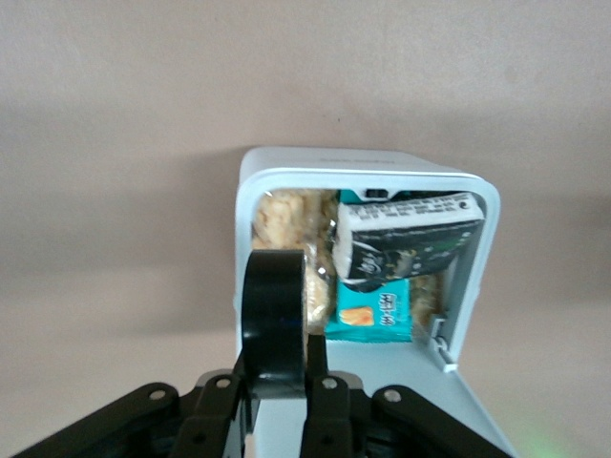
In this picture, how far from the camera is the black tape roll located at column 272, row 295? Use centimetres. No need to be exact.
13 cm

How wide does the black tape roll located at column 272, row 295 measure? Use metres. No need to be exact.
0.02 m

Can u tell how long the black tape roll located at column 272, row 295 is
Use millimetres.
53 mm

